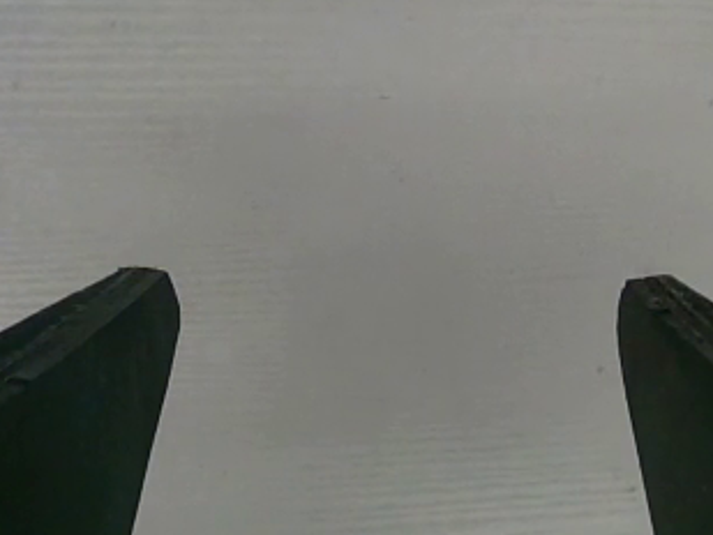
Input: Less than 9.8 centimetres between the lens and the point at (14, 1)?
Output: No
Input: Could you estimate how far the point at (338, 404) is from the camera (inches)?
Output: 11.8 inches
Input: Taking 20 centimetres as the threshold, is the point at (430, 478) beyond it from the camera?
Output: Yes
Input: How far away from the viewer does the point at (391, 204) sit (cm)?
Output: 27.7 centimetres
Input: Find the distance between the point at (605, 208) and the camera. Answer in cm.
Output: 28.8 centimetres
